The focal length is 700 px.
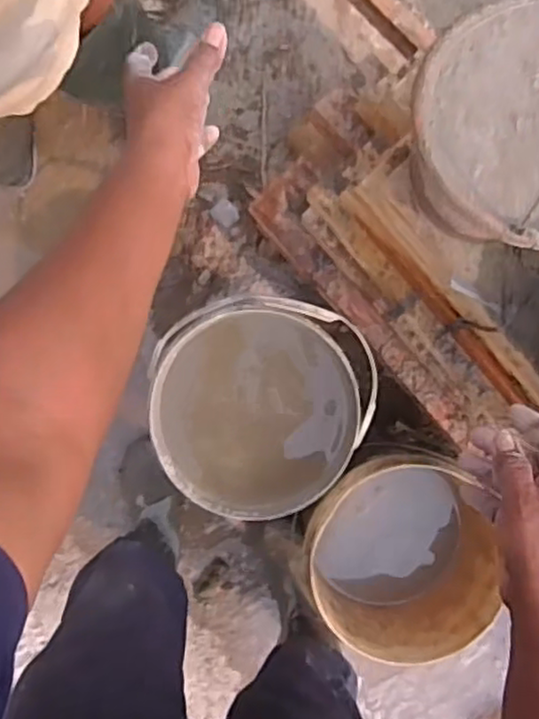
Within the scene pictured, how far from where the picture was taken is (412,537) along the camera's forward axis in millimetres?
1290

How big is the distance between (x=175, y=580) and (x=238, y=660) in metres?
0.521

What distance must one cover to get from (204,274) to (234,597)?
66.3cm

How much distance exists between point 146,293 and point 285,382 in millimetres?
807

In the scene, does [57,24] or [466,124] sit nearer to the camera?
[466,124]

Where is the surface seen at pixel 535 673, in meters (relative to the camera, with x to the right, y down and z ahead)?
(0.186, 0.220, 0.478)

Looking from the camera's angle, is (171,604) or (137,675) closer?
(137,675)

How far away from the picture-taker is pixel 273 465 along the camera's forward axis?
1127 mm

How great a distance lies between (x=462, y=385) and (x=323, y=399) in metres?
0.234

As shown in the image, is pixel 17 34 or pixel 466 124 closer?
pixel 466 124

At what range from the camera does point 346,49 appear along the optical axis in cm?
142.1

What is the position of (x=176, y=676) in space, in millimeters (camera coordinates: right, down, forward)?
(-113, 387, 831)

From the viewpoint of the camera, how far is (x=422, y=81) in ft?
2.294

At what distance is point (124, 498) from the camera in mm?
1361

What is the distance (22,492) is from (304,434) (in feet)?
2.870

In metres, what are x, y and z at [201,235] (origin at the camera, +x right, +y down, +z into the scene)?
(-0.135, -0.243, 1.406)

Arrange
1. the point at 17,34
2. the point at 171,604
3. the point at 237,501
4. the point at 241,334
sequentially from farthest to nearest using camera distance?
1. the point at 241,334
2. the point at 237,501
3. the point at 171,604
4. the point at 17,34

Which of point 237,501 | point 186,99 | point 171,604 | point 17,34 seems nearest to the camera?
point 186,99

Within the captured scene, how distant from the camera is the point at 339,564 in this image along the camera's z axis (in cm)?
122.3

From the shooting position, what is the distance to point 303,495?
3.568 feet

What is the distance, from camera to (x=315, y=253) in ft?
3.801

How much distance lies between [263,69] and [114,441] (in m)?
0.782

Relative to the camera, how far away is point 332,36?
1.418 meters
